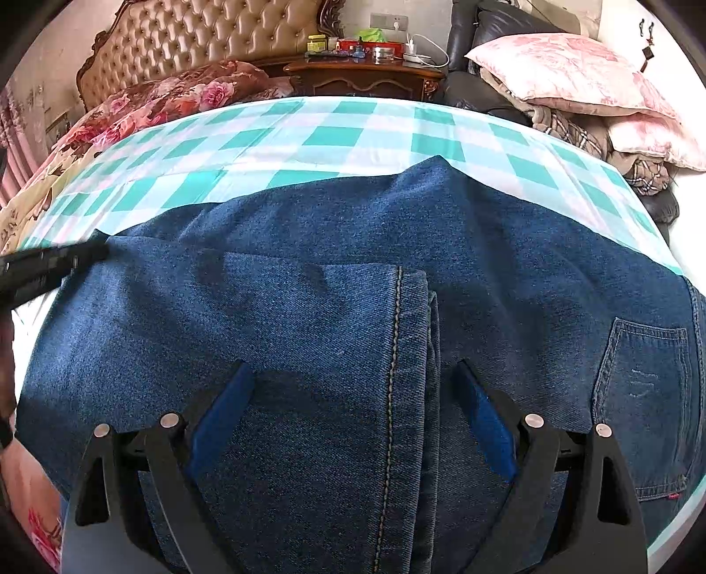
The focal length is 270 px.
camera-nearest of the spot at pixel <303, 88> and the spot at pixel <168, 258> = spot at pixel <168, 258>
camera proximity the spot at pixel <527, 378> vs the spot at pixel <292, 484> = spot at pixel <292, 484>
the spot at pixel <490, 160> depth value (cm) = 23.9
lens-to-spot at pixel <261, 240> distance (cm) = 15.5
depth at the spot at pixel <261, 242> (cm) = 15.4
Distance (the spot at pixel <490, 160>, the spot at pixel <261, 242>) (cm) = 24.4
